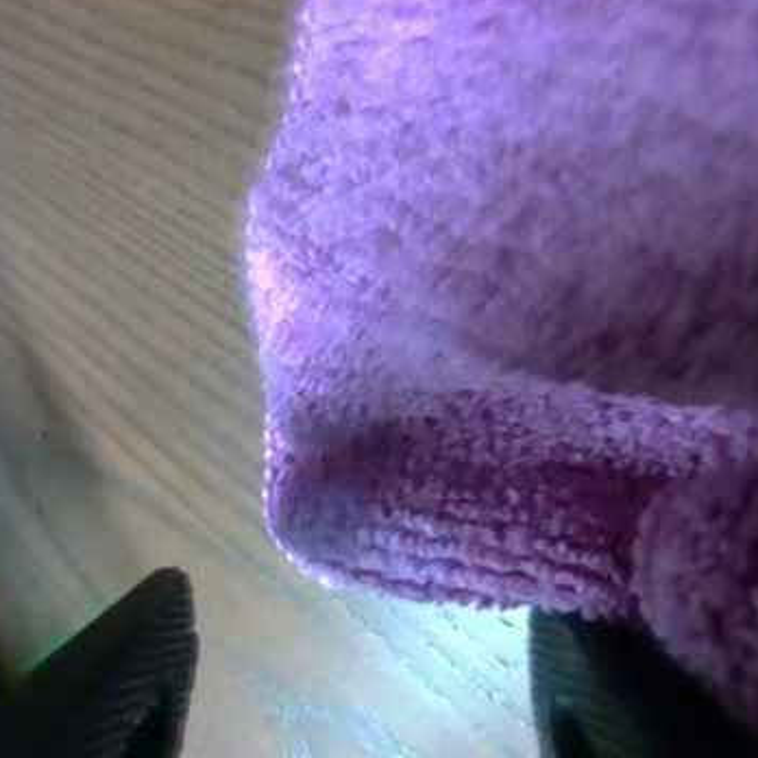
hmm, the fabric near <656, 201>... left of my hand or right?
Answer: My answer: right.
